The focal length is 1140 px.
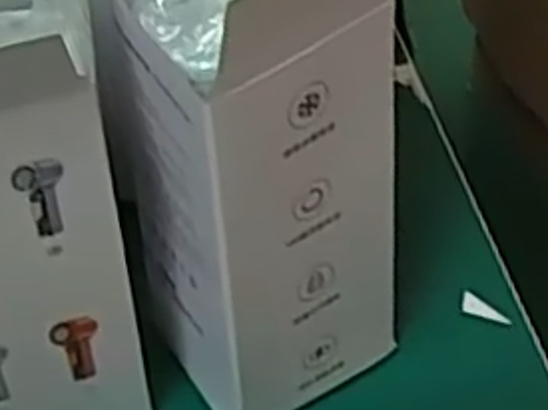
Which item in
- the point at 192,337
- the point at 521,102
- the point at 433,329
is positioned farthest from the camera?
the point at 521,102

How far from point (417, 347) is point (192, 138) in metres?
0.162

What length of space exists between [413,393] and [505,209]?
1.181 metres

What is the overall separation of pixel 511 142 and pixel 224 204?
1.303 meters

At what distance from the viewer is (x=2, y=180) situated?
12.63 inches

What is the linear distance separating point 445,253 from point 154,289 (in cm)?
12.6

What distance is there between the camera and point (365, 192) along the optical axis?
0.376 m

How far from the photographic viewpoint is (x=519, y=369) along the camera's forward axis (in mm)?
441

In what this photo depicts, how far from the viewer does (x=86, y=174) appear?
0.332 meters

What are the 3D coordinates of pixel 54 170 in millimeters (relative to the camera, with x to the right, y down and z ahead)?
(-63, -10, 325)

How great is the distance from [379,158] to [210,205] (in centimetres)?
6.4

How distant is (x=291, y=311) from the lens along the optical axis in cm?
38.9

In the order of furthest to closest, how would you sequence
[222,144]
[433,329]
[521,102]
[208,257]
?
[521,102]
[433,329]
[208,257]
[222,144]

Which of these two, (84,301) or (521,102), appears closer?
(84,301)

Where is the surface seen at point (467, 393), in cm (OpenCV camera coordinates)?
(7.4, 7.2, 43.9)

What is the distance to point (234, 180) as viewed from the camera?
0.328 m

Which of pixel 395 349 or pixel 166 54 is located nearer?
pixel 166 54

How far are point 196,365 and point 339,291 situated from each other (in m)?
0.061

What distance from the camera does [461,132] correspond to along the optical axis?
5.268 ft

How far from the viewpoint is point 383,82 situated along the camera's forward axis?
35.0 centimetres

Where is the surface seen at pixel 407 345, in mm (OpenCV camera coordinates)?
(52, 55, 444)

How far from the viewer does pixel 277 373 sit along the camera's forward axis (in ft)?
1.337

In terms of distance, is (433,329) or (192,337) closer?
(192,337)
